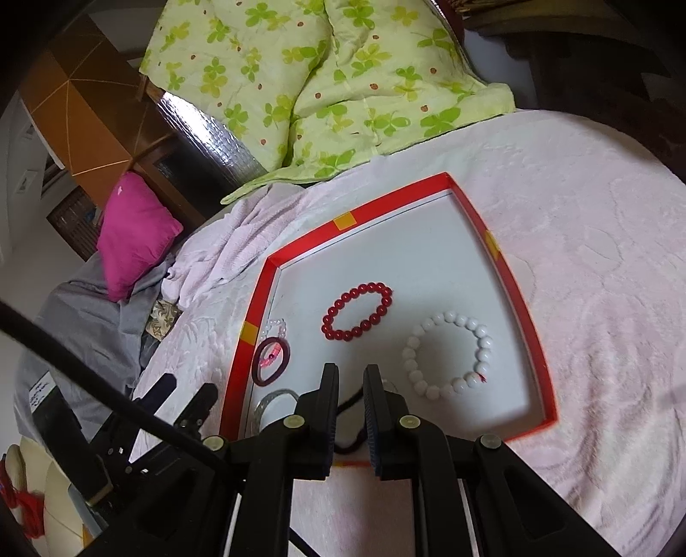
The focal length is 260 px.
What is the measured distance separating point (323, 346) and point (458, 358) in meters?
0.123

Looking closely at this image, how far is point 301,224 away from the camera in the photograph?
468mm

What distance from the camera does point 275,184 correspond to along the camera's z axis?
568 mm

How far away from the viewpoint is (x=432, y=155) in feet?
1.245

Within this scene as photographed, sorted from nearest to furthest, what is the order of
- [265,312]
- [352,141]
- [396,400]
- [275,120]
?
[396,400]
[265,312]
[352,141]
[275,120]

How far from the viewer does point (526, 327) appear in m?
0.140

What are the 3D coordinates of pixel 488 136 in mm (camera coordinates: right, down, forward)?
(239, -281, 334)

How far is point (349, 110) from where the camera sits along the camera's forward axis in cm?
56.0

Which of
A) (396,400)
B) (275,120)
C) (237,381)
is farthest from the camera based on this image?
(275,120)

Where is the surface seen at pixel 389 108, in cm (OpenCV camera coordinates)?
(10.4, -48.0, 51.9)

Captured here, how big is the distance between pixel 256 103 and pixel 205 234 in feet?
1.428

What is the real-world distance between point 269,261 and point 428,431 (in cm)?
33.7

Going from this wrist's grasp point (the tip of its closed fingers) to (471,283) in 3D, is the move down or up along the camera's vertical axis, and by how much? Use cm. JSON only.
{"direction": "up", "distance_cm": 5.2}

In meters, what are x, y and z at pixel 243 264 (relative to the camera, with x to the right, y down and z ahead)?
(-0.222, -0.080, 0.524)

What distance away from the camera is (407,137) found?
0.460m

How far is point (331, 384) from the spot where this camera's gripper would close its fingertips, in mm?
29

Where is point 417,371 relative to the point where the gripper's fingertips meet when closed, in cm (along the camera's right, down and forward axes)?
(4.8, 1.2, 4.7)

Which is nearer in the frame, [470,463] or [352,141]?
[470,463]

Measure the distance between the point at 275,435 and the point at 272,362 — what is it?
8.00 inches

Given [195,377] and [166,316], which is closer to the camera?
[195,377]

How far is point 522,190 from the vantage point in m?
0.229

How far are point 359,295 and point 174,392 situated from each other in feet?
1.197

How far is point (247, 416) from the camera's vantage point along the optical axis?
9.57 inches

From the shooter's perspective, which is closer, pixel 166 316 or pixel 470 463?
pixel 470 463

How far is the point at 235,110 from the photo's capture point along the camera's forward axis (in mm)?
629

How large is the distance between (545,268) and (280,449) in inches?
8.75

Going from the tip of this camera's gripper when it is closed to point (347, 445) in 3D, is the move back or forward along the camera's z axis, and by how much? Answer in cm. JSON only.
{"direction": "forward", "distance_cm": 4.4}
